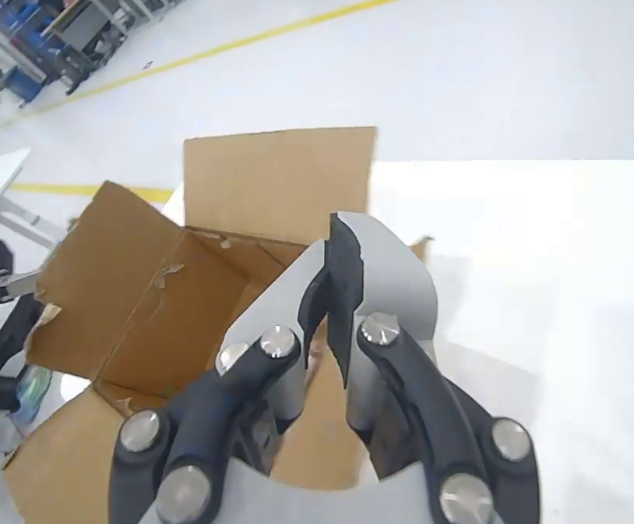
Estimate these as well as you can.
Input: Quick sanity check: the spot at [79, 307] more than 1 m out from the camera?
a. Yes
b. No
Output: b
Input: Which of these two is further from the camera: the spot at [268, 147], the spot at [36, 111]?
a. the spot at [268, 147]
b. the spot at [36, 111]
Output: b
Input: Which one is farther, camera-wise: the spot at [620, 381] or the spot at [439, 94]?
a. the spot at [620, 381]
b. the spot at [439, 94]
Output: b
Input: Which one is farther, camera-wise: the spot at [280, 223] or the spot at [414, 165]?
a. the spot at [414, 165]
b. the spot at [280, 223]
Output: a
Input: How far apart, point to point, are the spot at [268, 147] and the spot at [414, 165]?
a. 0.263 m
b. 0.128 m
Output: a
